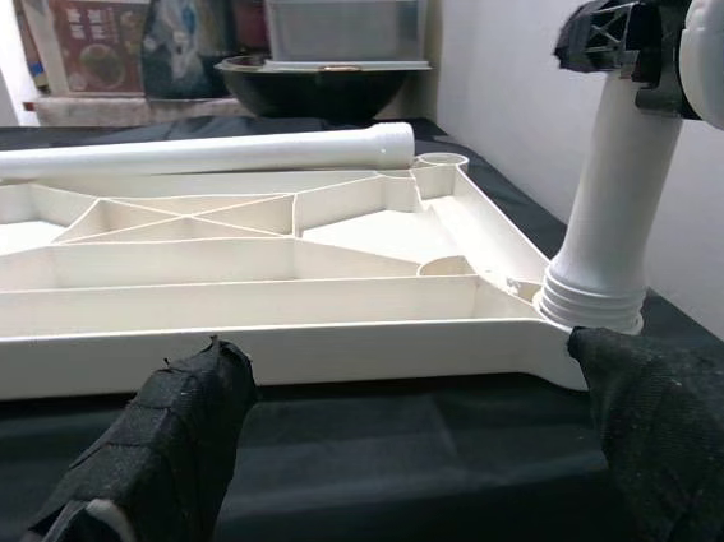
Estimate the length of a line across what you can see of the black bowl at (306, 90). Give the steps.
Actual size ≈ 30.1 cm
Opposite edges: (225, 83), (393, 98)
Size in the image = √((393 - 225)² + (98 - 83)²) = 169 px
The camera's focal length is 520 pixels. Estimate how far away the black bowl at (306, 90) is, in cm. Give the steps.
Depth = focal length · actual size / size in the image = 520 · 30.1 / 169 = 92.6 cm
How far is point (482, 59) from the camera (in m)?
0.713
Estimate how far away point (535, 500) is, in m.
0.211
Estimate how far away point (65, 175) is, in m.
0.473
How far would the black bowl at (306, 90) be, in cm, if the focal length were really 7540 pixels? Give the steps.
Depth = focal length · actual size / size in the image = 7540 · 30.1 / 169 = 1342.9 cm
